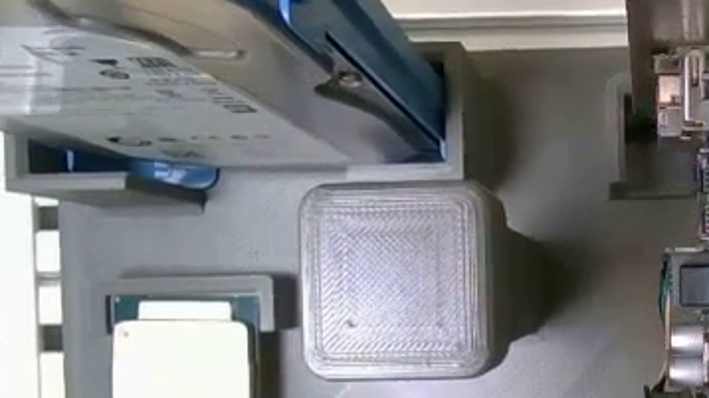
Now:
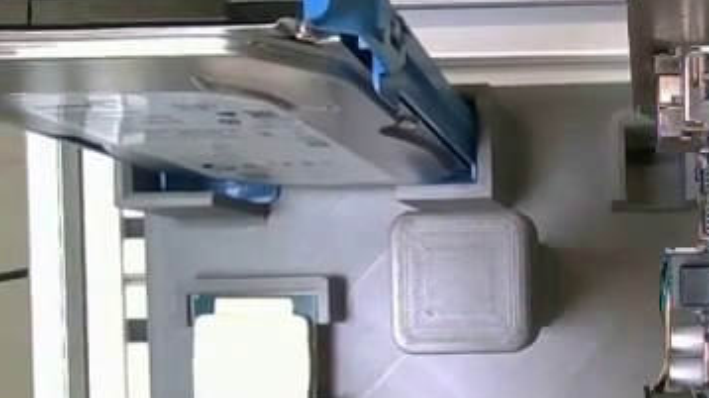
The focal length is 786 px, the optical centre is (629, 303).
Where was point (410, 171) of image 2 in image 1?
[367, 148]
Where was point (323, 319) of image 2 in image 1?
[267, 325]
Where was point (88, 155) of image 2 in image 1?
out of view
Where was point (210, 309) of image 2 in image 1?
[134, 314]
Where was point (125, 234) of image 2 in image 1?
[39, 226]
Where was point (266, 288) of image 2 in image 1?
[199, 288]
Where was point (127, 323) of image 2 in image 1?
[41, 329]
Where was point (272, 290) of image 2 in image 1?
[206, 290]
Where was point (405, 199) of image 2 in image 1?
[360, 182]
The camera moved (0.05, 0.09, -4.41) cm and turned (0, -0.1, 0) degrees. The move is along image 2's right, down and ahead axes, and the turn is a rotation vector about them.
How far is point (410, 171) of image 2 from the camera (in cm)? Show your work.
Match in image 1: (367, 148)
Lens distortion: small
With the camera's turn undone = (367, 148) rotated by (0, 0.1, 0) degrees = (369, 148)
Disparity in x = 369 - 410 = -41 px
Pixels from centre = 369 - 629 = -260 px
Depth = (focal length * move right - pixels from centre * move ahead) / disparity = (786 * 0.05 - (-260) * (-4.41)) / (-41) = (39.3 - 1146.6) / (-41) = -1107.3 / (-41) = 27.0 cm
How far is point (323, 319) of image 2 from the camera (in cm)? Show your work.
Match in image 1: (267, 325)
Lens distortion: small
With the camera's turn undone = (267, 325) rotated by (0, 0.1, 0) degrees = (269, 325)
Disparity in x = 269 - 323 = -54 px
Pixels from centre = 269 - 629 = -360 px
Depth = (focal length * move right - pixels from centre * move ahead) / disparity = (786 * 0.05 - (-360) * (-4.41)) / (-54) = (39.3 - 1587.6) / (-54) = -1548.3 / (-54) = 28.7 cm
